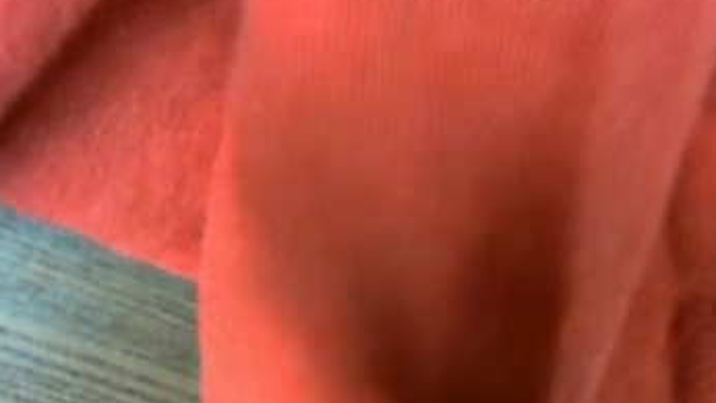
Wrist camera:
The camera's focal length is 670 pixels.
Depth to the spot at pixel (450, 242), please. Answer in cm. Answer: 7.8cm.
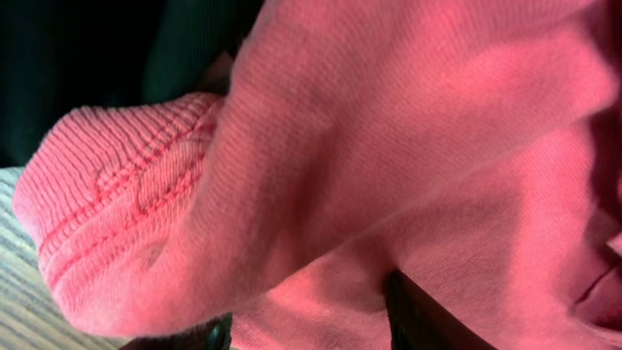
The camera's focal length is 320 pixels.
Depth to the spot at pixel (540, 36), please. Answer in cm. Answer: 6.1cm.
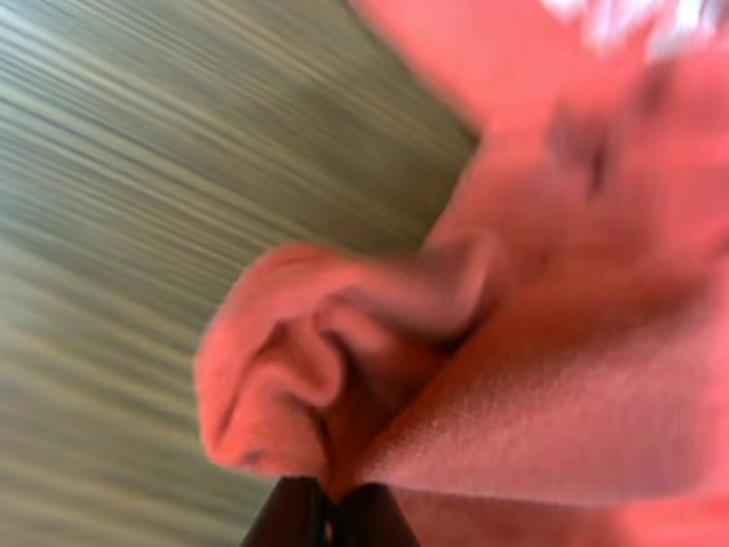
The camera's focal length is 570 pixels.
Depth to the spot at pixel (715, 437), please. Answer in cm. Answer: 16.8cm.
